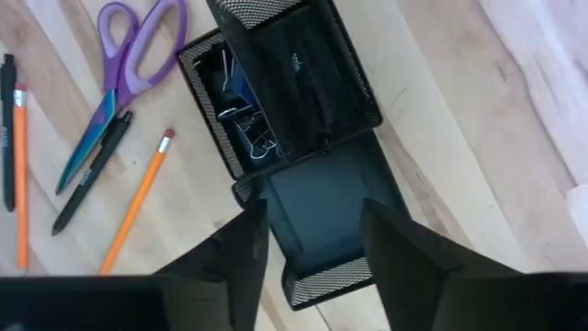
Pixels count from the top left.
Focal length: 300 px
the black pen seen at <119, 125> distance from fingertips (cm): 22.3
tool tip to the purple-handled scissors seen at <125, 85> (cm): 22.0
lateral correction for the orange pencil seen at <19, 88> (cm; positive means left): 25.5
end effector to the orange pencil seen at <19, 88> axial (cm): 17.6
